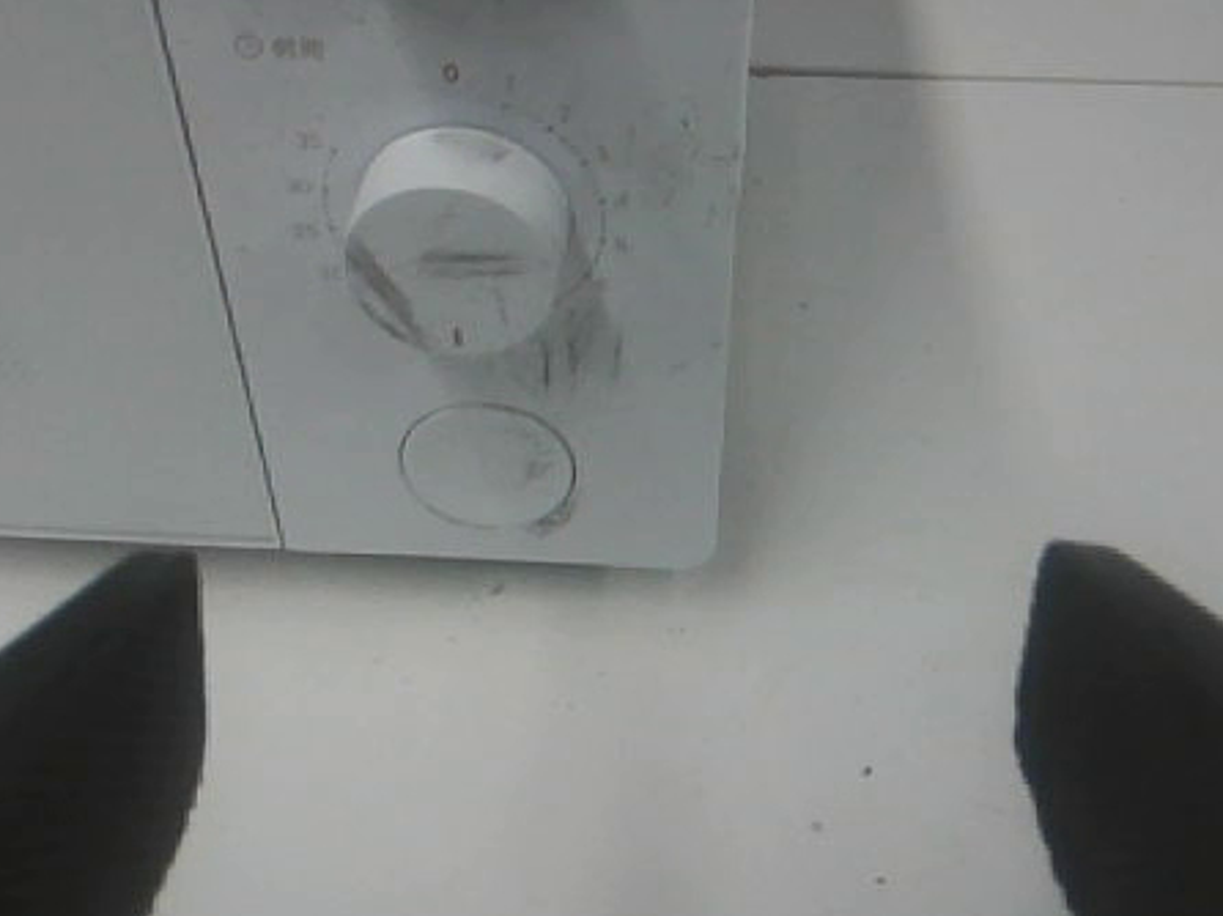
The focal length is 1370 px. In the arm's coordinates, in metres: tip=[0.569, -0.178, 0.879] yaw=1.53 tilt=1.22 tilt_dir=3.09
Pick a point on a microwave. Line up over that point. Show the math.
Microwave: pixel (245, 61)
Spot straight below the gripper: below the image
Gap right in the image ≈ -0.057 m
Gap up in the image ≈ 0.121 m
Image right, in the arm's axes = (cos(yaw), sin(yaw)) = (cos(1.53), sin(1.53)) = (0.041, 0.999)
Image up, in the arm's axes = (-sin(yaw), cos(yaw)) = (-0.999, 0.041)
Move = gap right · image right + gap up · image up = -0.057 · (0.041, 0.999) + 0.121 · (-0.999, 0.041) = (-0.123, -0.052) m
Goal = tip + move = (0.569, -0.178) + (-0.123, -0.052) = (0.446, -0.230) m
Length of the move = √((-0.123)² + (-0.052)²) = 0.134 m
Already lined up (within 0.02 m)? 0.134 ≥ 0.02, so no
